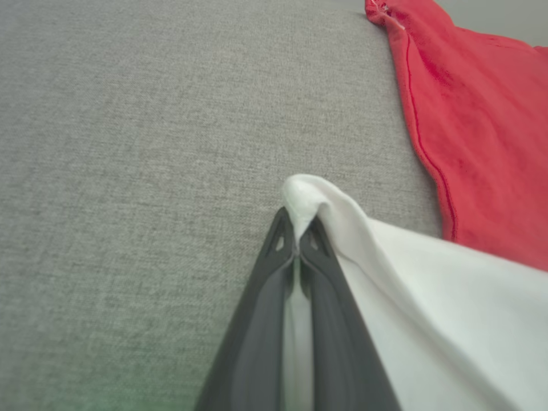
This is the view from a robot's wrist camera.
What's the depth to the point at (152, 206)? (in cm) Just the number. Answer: 10.5
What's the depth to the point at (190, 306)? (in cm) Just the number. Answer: 9.0
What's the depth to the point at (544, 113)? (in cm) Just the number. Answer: 17.1
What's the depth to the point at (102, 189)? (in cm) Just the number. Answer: 10.6
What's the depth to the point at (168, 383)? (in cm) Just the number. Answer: 7.9
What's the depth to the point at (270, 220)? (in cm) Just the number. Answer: 10.7
